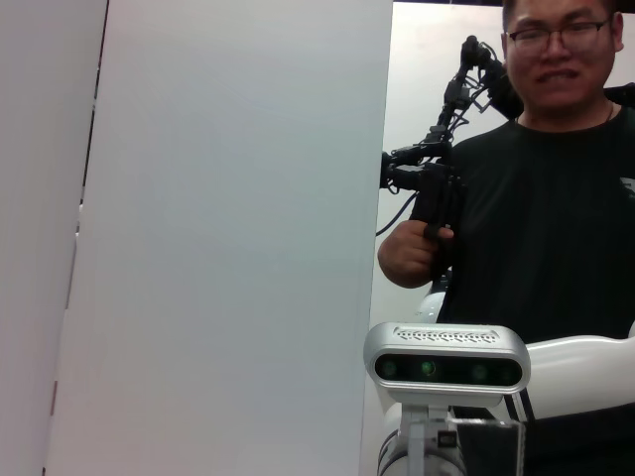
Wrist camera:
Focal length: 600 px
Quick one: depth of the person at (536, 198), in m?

0.909 m.

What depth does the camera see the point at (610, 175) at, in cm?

86.9 cm.

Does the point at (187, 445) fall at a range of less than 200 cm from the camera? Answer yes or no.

Yes.

